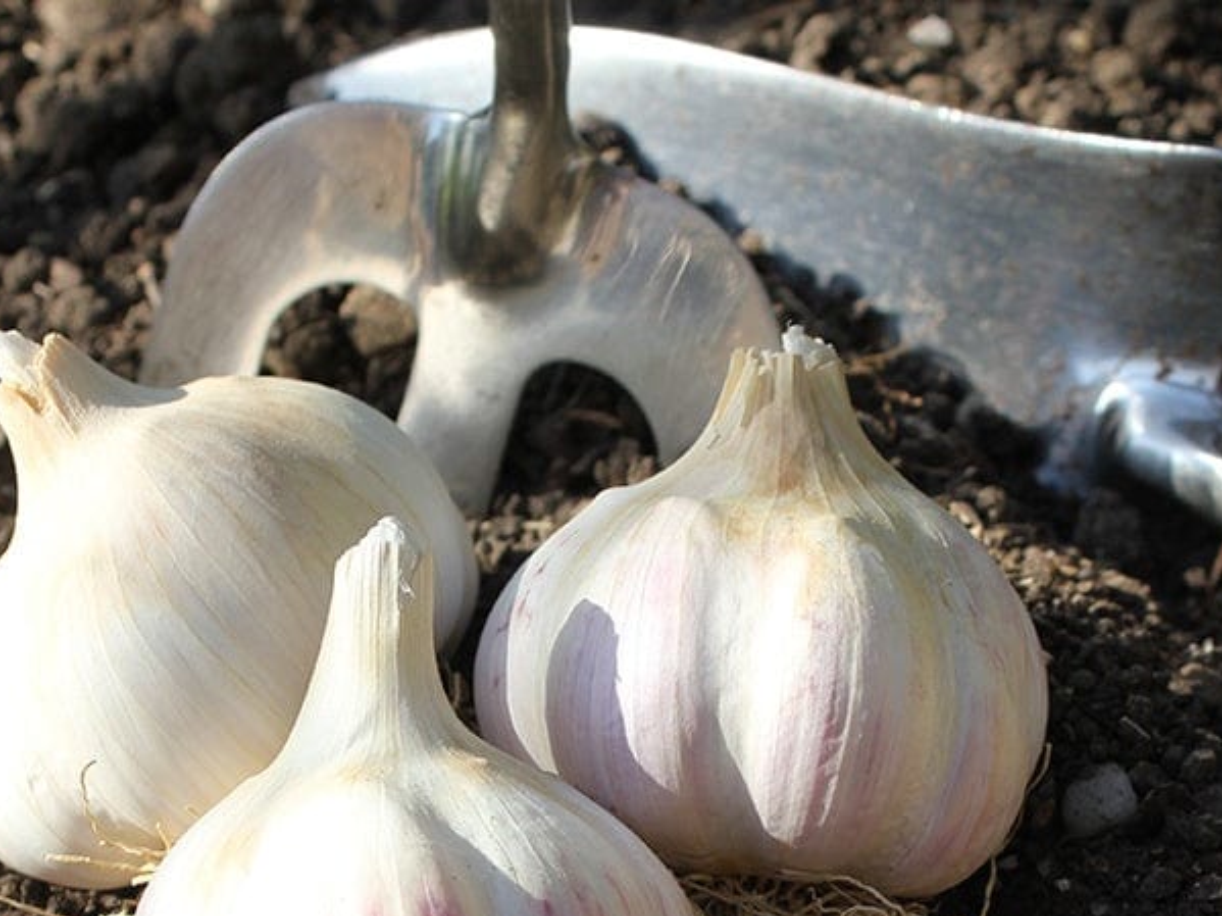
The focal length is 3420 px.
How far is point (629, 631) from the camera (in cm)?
34.5
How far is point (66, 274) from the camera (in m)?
0.47
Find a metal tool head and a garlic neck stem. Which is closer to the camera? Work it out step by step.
Metal tool head: pixel (941, 217), depth ≈ 45.6 cm
Garlic neck stem: pixel (376, 655), depth ≈ 33.2 cm
Comparison: 33.2 < 45.6
Closer to the camera: garlic neck stem
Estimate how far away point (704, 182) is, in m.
0.47
